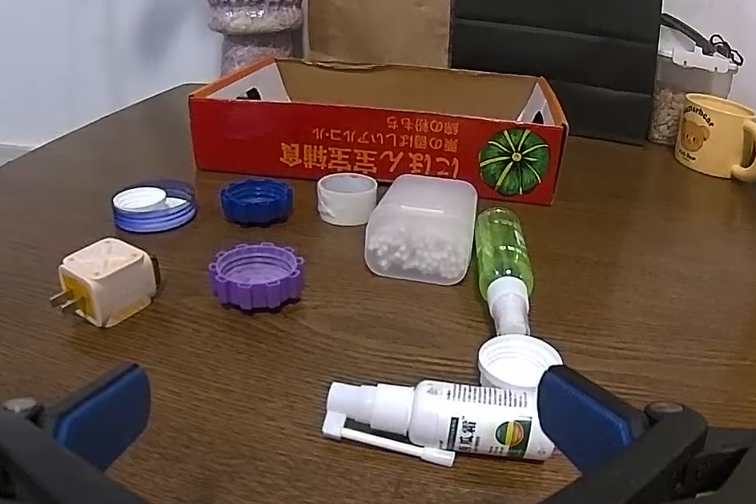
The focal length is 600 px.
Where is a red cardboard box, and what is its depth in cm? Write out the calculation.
Location: (279, 118)
Opposite edges: (189, 105), (563, 143)
Apparent size = √((563 - 189)² + (143 - 105)²) = 376 px
True size ≈ 33.4 cm
Distance from the camera = focal length × true size / apparent size = 600 × 33.4 / 376 = 53.3 cm
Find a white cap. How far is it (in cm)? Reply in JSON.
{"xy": [511, 360], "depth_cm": 28.0}
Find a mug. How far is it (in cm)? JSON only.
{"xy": [715, 125], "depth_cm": 57.9}
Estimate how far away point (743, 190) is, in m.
0.562
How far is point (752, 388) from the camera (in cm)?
27.3
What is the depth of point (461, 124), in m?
0.484
